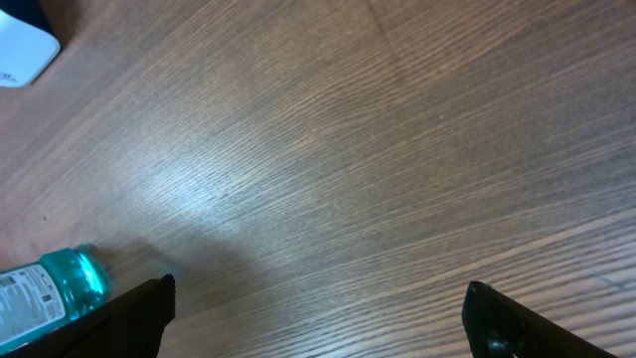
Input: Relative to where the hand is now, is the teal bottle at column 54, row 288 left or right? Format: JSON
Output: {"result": "left"}
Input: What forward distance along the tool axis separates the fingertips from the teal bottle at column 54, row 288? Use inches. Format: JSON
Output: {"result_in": 6.0}
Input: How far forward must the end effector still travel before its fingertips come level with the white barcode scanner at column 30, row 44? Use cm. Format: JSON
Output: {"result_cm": 25.5}
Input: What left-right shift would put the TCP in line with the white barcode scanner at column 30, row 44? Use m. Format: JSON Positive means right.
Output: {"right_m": -0.272}
